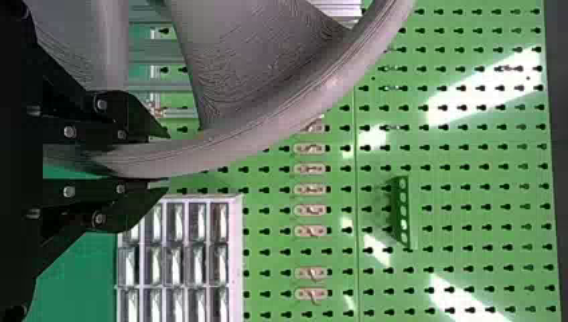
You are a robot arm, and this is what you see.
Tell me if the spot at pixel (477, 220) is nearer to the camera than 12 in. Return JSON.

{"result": false}

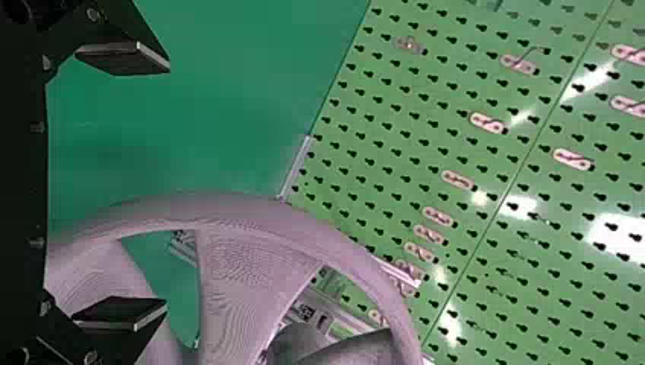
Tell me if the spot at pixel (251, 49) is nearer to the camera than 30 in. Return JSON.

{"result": true}

